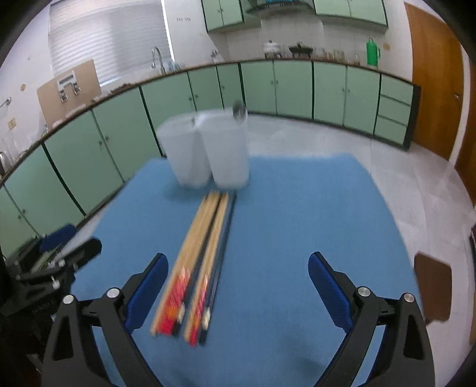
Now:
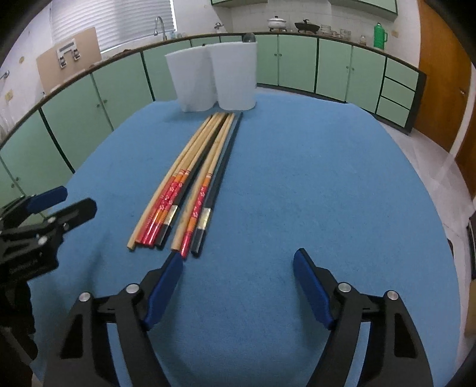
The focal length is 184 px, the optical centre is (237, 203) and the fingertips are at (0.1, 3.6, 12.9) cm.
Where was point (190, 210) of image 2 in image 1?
[194, 309]
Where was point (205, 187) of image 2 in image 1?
[205, 288]
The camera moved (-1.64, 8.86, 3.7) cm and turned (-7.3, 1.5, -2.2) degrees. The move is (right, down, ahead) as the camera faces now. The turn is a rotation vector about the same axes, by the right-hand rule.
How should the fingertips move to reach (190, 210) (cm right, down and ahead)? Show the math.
Match in image 1: (194, 309)
Lens distortion: too large to triangulate
Depth ≈ 15.1 cm
Right of the camera = (x - centre x) · depth / focal length = (190 - 237) · 15.1 / 184 = -3.9 cm
Down from the camera = (y - centre y) · depth / focal length = (210 - 203) · 15.1 / 184 = 0.6 cm
From the fingertips = (right, down, depth) - fingertips = (-3.9, 0.6, 15.1) - (0.1, 3.6, 12.9) = (-4.0, -3.0, 2.2) cm
Would the fingertips close on that exact spot? no
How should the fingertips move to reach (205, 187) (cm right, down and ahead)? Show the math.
Match in image 1: (205, 288)
Lens distortion: too large to triangulate
Depth ≈ 16.7 cm
Right of the camera = (x - centre x) · depth / focal length = (205 - 237) · 16.7 / 184 = -2.9 cm
Down from the camera = (y - centre y) · depth / focal length = (187 - 203) · 16.7 / 184 = -1.5 cm
From the fingertips = (right, down, depth) - fingertips = (-2.9, -1.5, 16.7) - (0.1, 3.6, 12.9) = (-3.0, -5.1, 3.8) cm
Would the fingertips close on that exact spot? no
